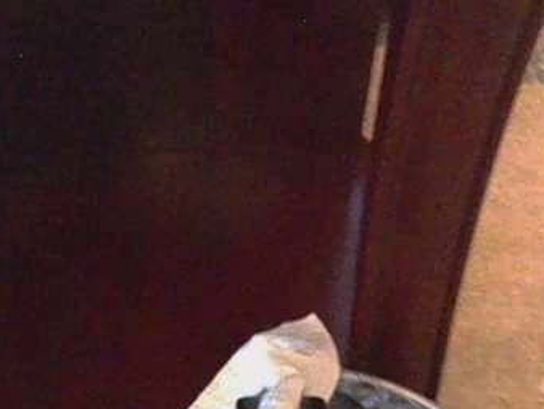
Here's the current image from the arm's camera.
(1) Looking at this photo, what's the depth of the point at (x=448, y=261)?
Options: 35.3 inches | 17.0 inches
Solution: 17.0 inches
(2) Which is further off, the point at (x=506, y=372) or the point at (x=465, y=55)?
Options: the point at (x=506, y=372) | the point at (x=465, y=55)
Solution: the point at (x=506, y=372)
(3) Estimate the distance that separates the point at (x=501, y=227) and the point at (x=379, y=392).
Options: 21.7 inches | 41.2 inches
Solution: 21.7 inches
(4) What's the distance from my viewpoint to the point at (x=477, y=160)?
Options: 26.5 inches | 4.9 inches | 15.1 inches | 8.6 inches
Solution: 15.1 inches
